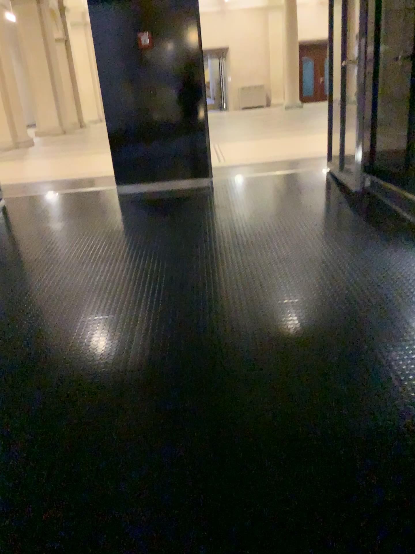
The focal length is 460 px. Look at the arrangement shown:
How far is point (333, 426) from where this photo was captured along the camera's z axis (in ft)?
5.44

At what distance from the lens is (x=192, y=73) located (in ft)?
15.2

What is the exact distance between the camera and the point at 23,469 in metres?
1.60

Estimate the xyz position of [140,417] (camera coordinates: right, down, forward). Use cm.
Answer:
(-26, 57, 180)

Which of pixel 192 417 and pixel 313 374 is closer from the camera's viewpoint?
pixel 192 417

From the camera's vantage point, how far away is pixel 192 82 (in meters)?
4.66

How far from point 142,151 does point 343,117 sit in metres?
2.11

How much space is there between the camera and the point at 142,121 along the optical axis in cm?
480

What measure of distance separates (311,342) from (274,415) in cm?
57

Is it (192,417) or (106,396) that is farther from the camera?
(106,396)

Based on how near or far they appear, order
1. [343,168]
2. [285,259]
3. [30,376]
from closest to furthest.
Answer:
[30,376]
[285,259]
[343,168]

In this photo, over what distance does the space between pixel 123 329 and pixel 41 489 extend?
0.99 m

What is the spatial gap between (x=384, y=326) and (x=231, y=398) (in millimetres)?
902

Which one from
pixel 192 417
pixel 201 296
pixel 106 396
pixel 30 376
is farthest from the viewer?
pixel 201 296

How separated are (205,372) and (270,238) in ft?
5.61

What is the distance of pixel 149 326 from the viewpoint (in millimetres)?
2424

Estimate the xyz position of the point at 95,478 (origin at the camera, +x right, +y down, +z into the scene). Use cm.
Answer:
(-37, 69, 153)

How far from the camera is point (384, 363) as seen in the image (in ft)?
6.55

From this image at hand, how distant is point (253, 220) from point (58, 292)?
178 centimetres

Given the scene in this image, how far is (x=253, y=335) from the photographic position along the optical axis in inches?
90.3

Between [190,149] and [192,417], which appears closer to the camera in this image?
[192,417]

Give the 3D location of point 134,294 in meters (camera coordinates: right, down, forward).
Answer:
(-0.44, 0.14, 2.77)

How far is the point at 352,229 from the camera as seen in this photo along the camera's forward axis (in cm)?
351
